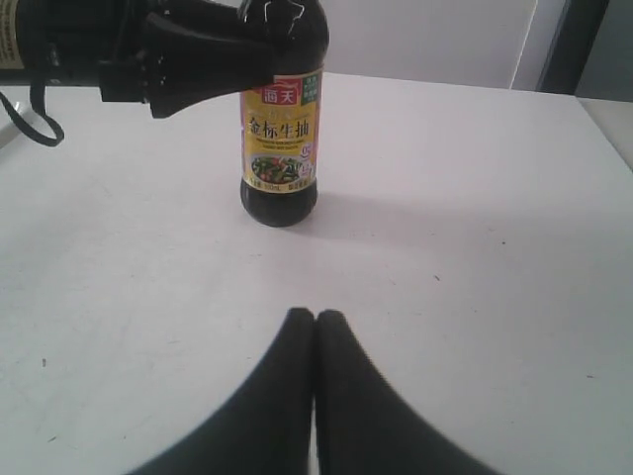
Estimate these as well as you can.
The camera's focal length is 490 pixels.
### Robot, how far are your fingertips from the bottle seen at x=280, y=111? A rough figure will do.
Something like 24 cm.

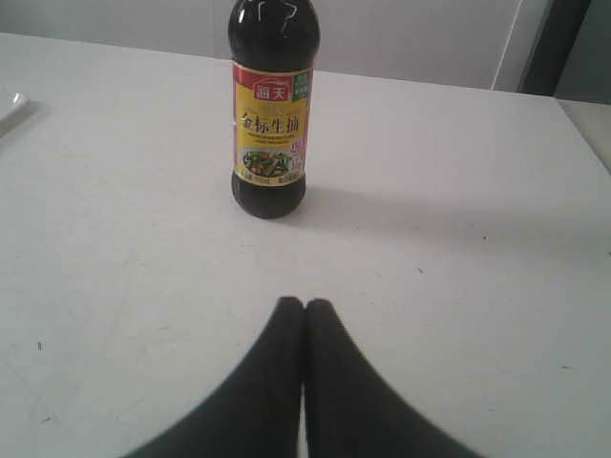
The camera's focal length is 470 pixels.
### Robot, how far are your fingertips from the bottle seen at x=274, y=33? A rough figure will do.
Something like 24 cm.

